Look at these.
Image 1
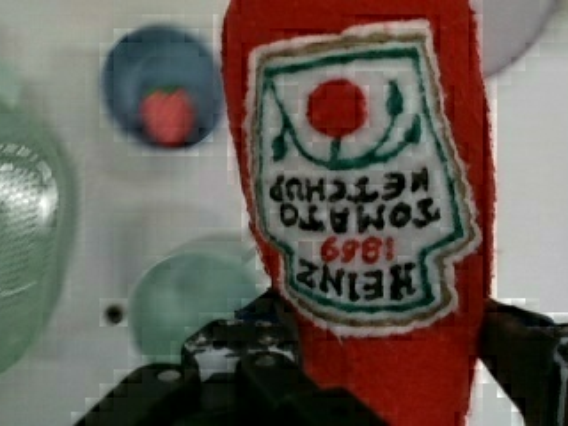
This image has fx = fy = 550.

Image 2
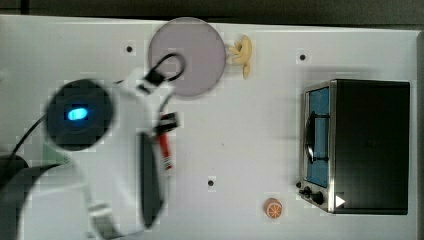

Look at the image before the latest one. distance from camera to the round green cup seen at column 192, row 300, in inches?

The camera is 18.8 inches from the round green cup seen at column 192, row 300.

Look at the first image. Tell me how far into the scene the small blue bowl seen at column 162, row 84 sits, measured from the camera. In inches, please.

Roughly 19.0 inches from the viewpoint.

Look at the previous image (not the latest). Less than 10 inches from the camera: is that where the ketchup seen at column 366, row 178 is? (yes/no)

Yes

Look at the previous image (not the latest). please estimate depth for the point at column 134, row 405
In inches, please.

3.7 inches.

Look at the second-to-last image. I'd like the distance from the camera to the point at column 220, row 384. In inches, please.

4.3 inches.

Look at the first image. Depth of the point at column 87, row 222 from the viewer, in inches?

18.7 inches from the camera.

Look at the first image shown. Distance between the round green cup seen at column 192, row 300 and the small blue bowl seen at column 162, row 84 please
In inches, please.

Close to 7.6 inches.

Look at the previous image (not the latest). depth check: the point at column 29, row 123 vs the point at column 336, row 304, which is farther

The more distant is the point at column 29, row 123.

